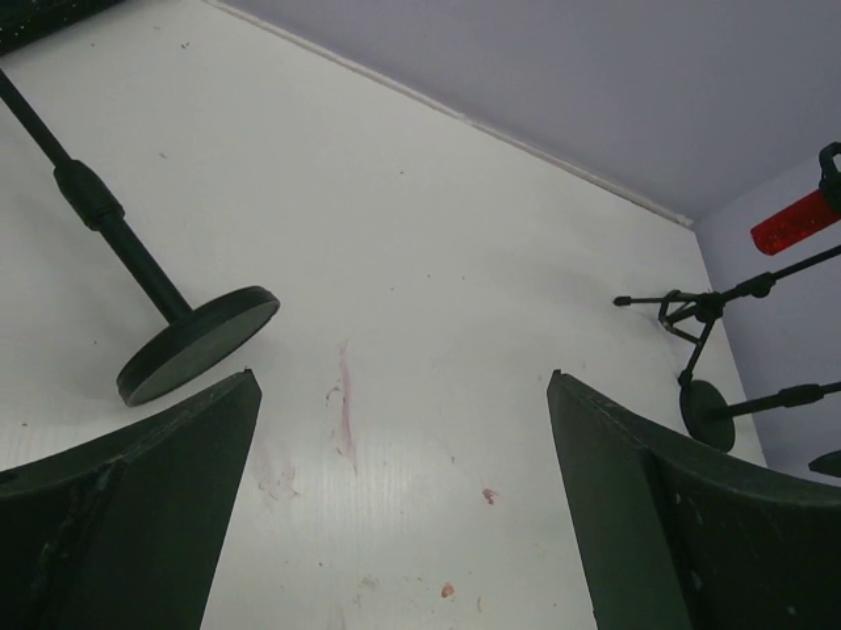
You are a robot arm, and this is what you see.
1. Distance the end effector must still advance to come level with the stand at pixel 203,335 (cm)? Tell me briefly.
9.3 cm or so.
2. Left/right offset of the stand at pixel 203,335 with respect to the end effector (cm)? Tell me briefly.
11.5 cm to the left, roughly.
